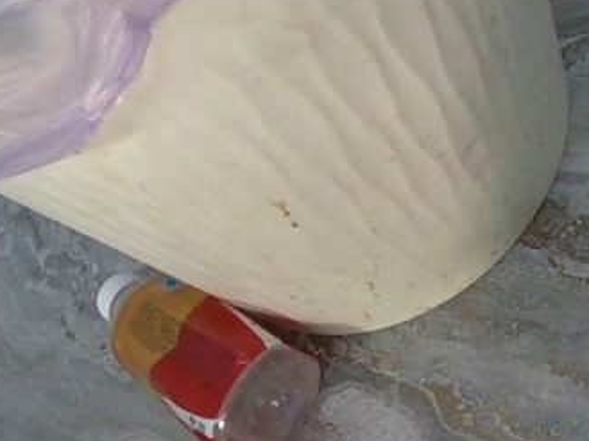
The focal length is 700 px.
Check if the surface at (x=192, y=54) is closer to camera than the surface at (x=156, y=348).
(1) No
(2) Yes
(2)
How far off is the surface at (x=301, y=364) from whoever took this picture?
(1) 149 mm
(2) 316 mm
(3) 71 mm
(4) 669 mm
(2)
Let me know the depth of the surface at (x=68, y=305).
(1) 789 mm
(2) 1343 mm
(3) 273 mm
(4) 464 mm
(4)
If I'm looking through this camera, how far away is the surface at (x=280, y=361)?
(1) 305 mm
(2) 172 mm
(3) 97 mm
(1)
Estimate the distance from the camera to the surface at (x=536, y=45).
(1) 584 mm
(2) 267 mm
(2)
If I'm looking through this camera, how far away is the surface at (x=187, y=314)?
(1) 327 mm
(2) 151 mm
(1)
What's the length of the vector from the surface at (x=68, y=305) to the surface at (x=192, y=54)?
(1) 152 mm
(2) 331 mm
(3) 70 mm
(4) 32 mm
(2)
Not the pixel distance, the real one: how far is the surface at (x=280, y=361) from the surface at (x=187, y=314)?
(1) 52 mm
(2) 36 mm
(1)
